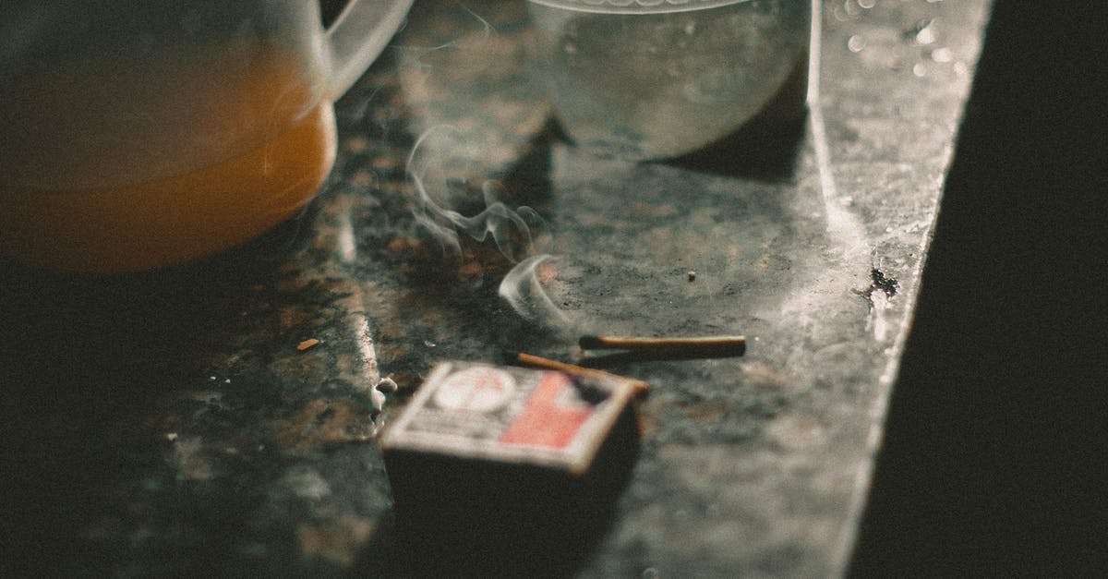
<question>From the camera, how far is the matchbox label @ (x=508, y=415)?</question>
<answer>Roughly 27.9 cm from the viewpoint.</answer>
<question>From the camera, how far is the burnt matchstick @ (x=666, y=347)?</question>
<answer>Roughly 32.0 cm from the viewpoint.</answer>
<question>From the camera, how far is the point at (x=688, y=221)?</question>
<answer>Roughly 37.5 cm from the viewpoint.</answer>
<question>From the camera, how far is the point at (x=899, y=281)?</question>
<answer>Roughly 33.6 cm from the viewpoint.</answer>
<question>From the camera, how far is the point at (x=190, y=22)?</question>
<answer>Roughly 33.4 cm from the viewpoint.</answer>
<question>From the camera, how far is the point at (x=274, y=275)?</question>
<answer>Roughly 37.3 cm from the viewpoint.</answer>
